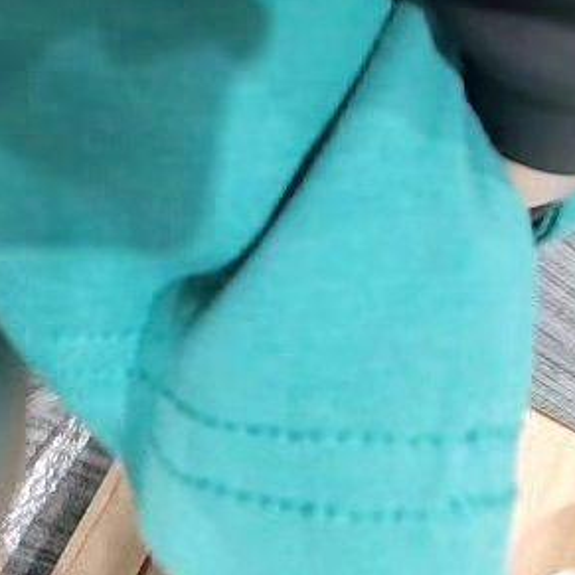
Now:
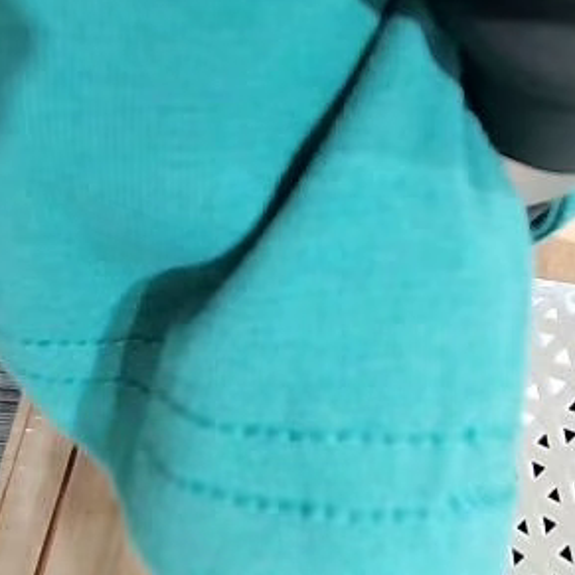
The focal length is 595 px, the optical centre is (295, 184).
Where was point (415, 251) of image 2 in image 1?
moved
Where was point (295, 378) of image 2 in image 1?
moved
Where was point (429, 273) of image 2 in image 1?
moved
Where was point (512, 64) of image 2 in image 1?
on the gripper
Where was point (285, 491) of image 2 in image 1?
moved
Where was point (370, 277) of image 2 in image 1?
moved
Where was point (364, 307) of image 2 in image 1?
moved
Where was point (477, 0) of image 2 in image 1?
on the gripper
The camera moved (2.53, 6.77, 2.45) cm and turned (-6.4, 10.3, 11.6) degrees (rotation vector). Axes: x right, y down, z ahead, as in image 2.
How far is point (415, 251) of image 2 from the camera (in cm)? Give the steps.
In image 1: it moved, so can't triangulate
Depth ~ 7.0 cm
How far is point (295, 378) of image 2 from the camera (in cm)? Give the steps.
In image 1: it moved, so can't triangulate
Depth ~ 6.9 cm
